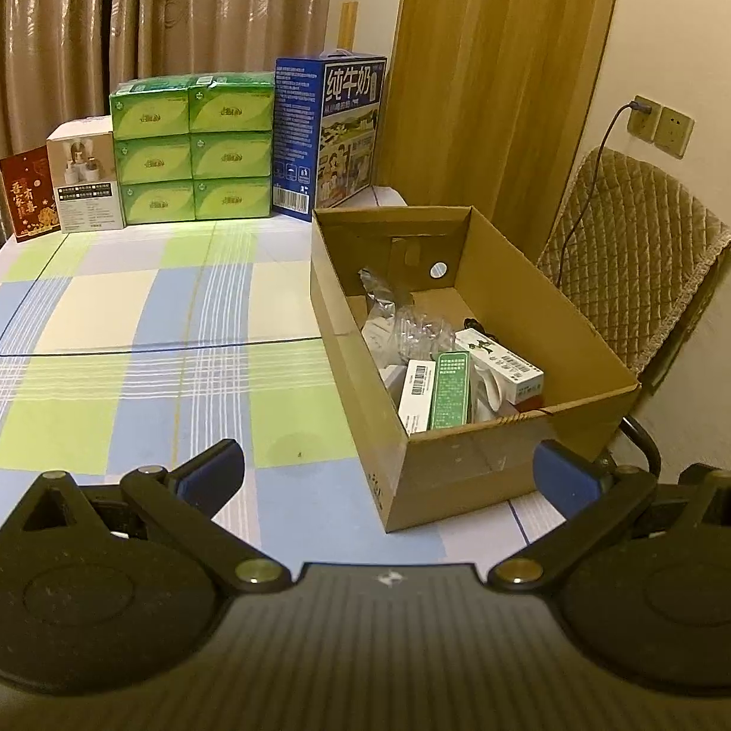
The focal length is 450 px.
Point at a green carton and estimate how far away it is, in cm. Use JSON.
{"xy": [450, 389], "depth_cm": 37.2}
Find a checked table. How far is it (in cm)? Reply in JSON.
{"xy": [101, 374], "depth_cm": 42.8}
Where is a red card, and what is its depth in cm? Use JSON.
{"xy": [27, 199], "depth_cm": 55.4}
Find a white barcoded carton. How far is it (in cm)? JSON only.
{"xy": [418, 392], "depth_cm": 37.4}
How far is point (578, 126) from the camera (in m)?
0.934
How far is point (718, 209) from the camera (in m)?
0.634
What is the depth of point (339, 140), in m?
0.715
